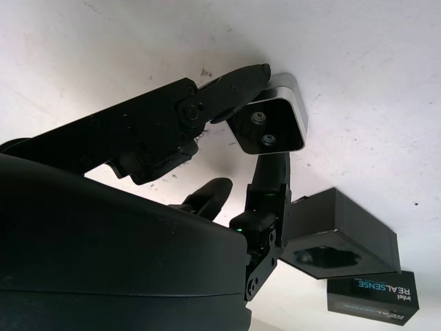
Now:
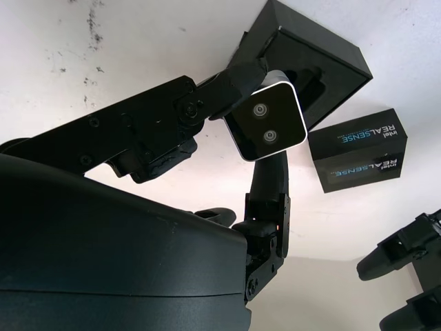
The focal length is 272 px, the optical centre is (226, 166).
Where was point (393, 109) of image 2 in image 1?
[412, 273]
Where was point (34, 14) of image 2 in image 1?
hidden
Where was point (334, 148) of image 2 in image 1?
[349, 288]
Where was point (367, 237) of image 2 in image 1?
out of view
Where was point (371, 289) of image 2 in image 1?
out of view
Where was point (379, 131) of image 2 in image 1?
[394, 290]
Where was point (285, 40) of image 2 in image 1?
[335, 236]
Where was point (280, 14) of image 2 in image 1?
[337, 211]
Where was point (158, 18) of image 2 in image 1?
[237, 169]
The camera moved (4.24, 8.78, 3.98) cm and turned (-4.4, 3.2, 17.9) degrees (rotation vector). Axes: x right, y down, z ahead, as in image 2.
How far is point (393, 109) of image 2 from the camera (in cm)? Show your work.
Match in image 1: (412, 273)
Lens distortion: small
Without the rotation = (412, 273) rotated by (4.4, -3.2, -17.9) degrees = (407, 190)
Parallax in y = 190 - 109 = 81 px
Pixels from centre = 190 - 166 = 24 px
Depth = (focal length × move down - pixels from centre × move ahead) / parallax = (272 × 8.78 - 24 × 3.98) / 81 = (2388.16 - 95.52) / 81 = 2292.64 / 81 = 28.3 cm
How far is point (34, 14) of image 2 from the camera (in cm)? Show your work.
Match in image 1: hidden, so can't triangulate
Estimated depth ≈ 18.4 cm
